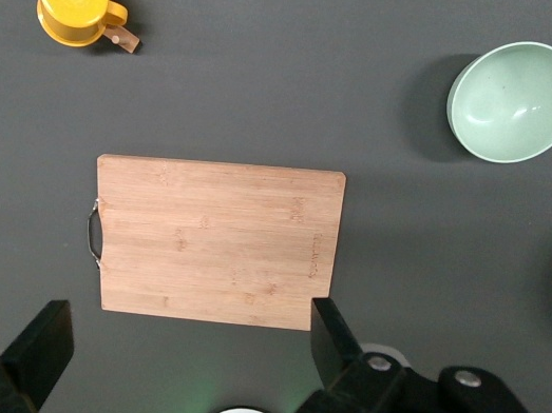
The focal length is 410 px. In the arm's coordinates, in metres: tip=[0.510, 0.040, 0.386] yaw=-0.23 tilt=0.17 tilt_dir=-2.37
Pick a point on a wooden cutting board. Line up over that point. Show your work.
Wooden cutting board: at (223, 242)
Where the gripper would land: (238, 148)
Gap right in the picture ≈ -0.022 m
Gap up in the picture ≈ -0.131 m
Picture right, in the arm's axes = (cos(yaw), sin(yaw)) = (cos(-0.23), sin(-0.23)) = (0.974, -0.228)
Picture up, in the arm's axes = (-sin(yaw), cos(yaw)) = (0.228, 0.974)
Move = gap right × picture right + gap up × picture up = -0.022 × (0.974, -0.228) + (-0.131) × (0.228, 0.974) = (-0.051, -0.123) m
New position = tip + move = (0.510, 0.040) + (-0.051, -0.123) = (0.459, -0.083) m
Distance to move = √((-0.051)² + (-0.123)²) = 0.133 m
Lined up before the move (within 0.02 m)? 0.133 ≥ 0.02, so no
